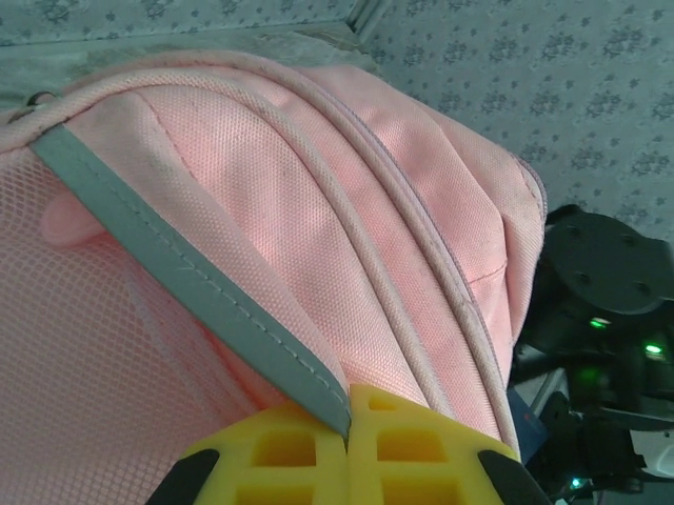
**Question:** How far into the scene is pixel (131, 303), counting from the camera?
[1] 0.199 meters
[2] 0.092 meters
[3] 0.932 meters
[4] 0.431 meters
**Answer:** [2]

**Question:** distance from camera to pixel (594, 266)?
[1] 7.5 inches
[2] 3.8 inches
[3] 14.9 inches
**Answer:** [1]

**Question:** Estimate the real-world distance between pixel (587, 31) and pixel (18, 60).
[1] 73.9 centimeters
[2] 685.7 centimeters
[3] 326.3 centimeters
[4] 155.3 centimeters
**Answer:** [1]

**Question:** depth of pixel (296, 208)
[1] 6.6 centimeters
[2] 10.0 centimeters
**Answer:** [2]

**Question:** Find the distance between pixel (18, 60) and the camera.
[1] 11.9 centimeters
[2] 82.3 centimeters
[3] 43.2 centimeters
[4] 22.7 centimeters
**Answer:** [3]

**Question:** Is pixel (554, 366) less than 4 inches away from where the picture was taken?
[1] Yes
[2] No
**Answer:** [2]

